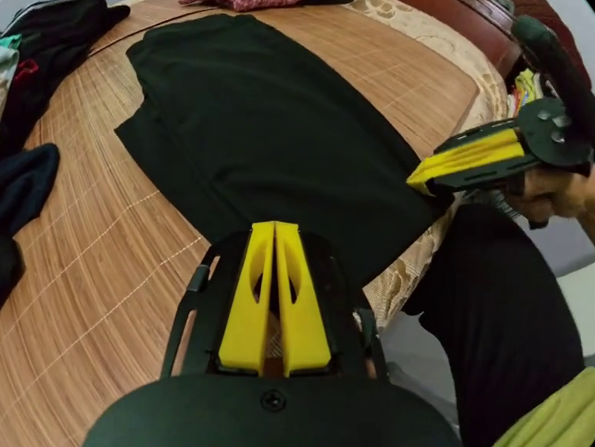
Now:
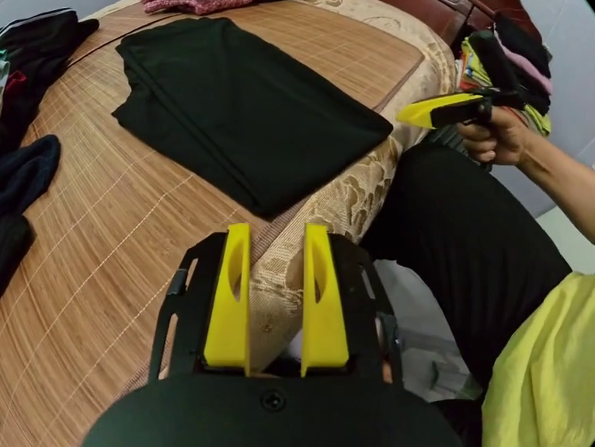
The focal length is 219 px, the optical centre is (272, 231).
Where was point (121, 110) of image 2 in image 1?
[126, 127]
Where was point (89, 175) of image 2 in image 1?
[82, 208]
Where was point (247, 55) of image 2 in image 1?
[287, 68]
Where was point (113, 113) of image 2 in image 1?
[117, 129]
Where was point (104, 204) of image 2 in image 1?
[94, 253]
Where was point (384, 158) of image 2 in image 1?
[438, 228]
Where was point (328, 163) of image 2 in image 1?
[376, 243]
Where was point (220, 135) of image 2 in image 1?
[241, 185]
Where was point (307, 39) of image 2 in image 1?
[357, 54]
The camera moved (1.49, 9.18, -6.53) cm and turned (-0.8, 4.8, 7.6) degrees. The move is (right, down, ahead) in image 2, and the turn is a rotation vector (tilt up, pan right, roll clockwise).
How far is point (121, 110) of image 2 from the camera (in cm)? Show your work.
In image 1: (126, 127)
Lens distortion: too large to triangulate
Estimated depth ≈ 30.4 cm
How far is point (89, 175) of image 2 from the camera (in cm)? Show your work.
In image 1: (82, 208)
Lens distortion: too large to triangulate
Estimated depth ≈ 27.4 cm
